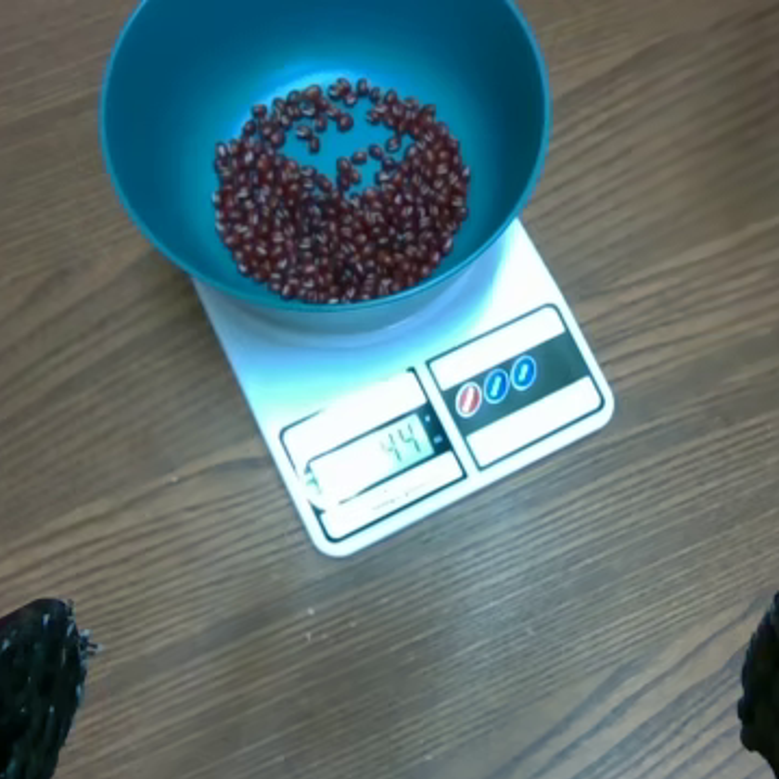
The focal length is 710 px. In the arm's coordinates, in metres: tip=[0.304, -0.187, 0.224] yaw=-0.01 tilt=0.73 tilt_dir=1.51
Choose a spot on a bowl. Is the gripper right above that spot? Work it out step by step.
Bowl: pixel (165, 152)
Spot straight below the gripper: (399, 605)
Offset right in the image ≈ -0.102 m
Offset up in the image ≈ 0.181 m
Image right, in the arm's axes = (cos(yaw), sin(yaw)) = (cos(-0.01), sin(-0.01)) = (1.000, -0.010)
Image up, in the arm's axes = (-sin(yaw), cos(yaw)) = (0.010, 1.000)
Move = offset right × image right + offset up × image up = -0.102 × (1.000, -0.010) + 0.181 × (0.010, 1.000) = (-0.100, 0.182) m
Target = tip + move = (0.304, -0.187) + (-0.100, 0.182) = (0.204, -0.005) m
Length of the move = √((-0.100)² + 0.182²) = 0.208 m
Lined up (within 0.02 m)? 0.208 ≥ 0.02, so no
